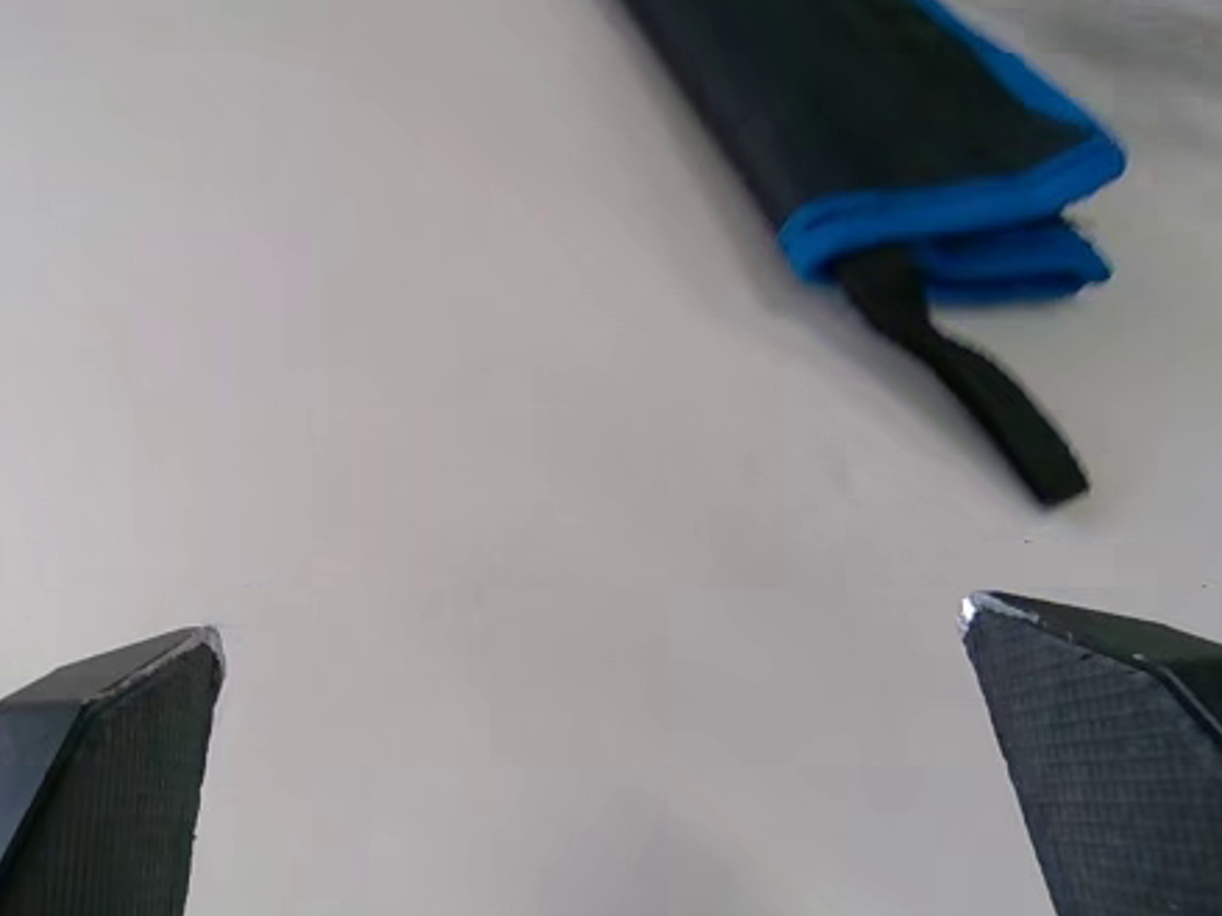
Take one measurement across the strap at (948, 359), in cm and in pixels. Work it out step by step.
Actual span: about 6.1 cm
Endpoints: (861, 255), (1067, 500)
Span in pixels = sqrt((1067 - 861)^2 + (500 - 255)^2) = 320 px
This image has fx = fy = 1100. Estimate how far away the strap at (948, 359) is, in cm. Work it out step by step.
Distance from the camera = focal length * actual span / span in pixels = 1100 * 6.1 / 320 = 21.0 cm
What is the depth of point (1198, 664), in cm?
7.5
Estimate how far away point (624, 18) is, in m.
0.28
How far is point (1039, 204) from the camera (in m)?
0.22
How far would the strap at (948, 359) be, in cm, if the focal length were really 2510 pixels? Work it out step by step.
Distance from the camera = focal length * actual span / span in pixels = 2510 * 6.1 / 320 = 47.8 cm
